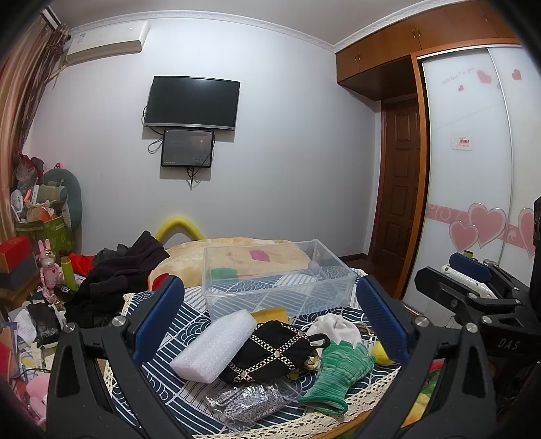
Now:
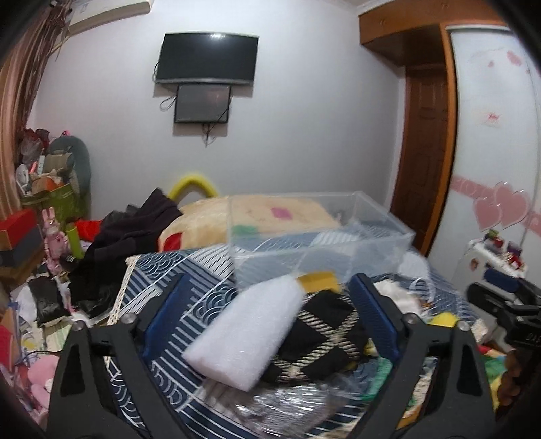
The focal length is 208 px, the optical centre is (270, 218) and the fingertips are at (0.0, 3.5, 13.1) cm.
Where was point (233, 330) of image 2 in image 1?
[204, 345]
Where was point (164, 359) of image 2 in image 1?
[155, 368]
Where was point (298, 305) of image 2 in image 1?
[250, 330]
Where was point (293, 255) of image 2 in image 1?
[257, 294]
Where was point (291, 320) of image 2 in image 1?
[244, 340]
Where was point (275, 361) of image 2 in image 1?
[233, 367]
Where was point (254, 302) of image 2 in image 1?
[219, 328]
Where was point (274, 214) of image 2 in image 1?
[252, 256]
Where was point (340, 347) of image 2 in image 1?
[280, 361]
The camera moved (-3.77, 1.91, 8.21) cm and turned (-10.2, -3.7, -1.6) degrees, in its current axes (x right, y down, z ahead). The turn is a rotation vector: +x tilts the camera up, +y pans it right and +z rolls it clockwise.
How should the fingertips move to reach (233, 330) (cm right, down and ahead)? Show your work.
In image 1: (204, 345)
Lens distortion: too large to triangulate
Depth ≈ 14.2 cm
Right of the camera ≈ -2.9 cm
Down from the camera ≈ 8.7 cm
From the fingertips = (right, down, depth) − fingertips = (-2.9, 8.7, 14.2) − (0.0, 3.5, 13.1) = (-2.9, 5.2, 1.1) cm
Between the fingers? no
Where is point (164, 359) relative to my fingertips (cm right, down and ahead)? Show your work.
In image 1: (155, 368)
Lens distortion: too large to triangulate
Depth ≈ 15.7 cm
Right of the camera ≈ -11.0 cm
Down from the camera ≈ 14.6 cm
From the fingertips = (right, down, depth) − fingertips = (-11.0, 14.6, 15.7) − (0.0, 3.5, 13.1) = (-11.0, 11.1, 2.6) cm
Between the fingers? no
